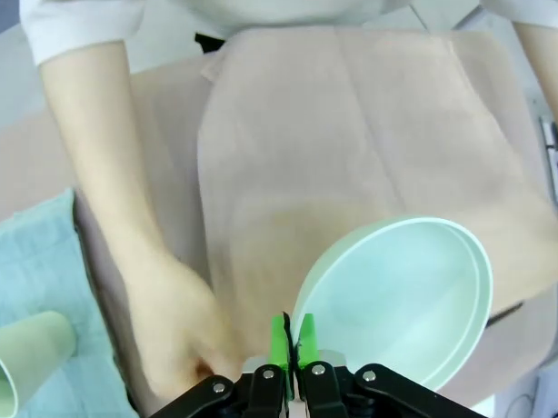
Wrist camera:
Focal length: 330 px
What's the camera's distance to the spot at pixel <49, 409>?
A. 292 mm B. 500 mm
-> A
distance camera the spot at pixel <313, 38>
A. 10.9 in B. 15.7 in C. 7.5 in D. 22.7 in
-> B
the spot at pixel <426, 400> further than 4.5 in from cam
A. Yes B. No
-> B
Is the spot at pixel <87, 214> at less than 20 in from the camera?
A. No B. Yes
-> B
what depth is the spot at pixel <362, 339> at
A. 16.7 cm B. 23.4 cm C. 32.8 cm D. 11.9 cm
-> A
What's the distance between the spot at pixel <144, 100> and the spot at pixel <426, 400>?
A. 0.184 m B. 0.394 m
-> B
